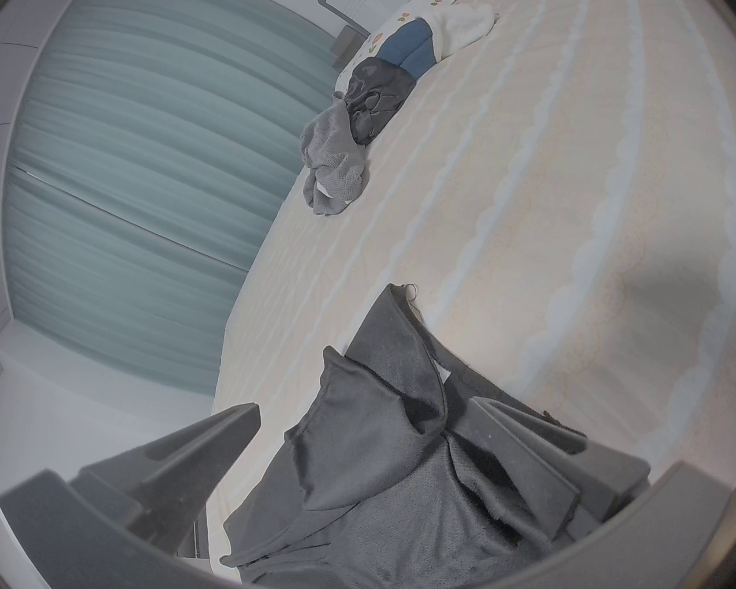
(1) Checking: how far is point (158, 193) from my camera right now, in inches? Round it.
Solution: Around 42 in.
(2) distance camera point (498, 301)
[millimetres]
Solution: 131 mm or so.
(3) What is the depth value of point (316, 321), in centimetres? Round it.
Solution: Depth: 31 cm.
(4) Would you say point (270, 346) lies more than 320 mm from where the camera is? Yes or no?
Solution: Yes.
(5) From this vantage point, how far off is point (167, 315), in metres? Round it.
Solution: 1.48 m from the camera.
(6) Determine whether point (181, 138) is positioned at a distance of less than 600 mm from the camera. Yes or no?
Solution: No.
